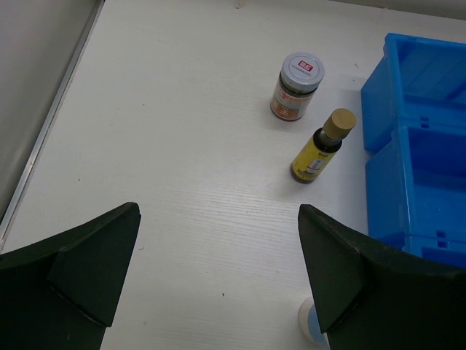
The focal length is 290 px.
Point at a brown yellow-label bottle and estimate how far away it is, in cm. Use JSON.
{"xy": [317, 152], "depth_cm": 35.7}
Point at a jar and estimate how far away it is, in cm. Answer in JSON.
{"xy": [301, 73], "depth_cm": 40.2}
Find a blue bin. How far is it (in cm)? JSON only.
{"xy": [416, 85], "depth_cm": 49.3}
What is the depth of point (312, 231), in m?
0.124
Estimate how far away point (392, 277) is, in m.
0.063
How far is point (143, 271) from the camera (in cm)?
38.5
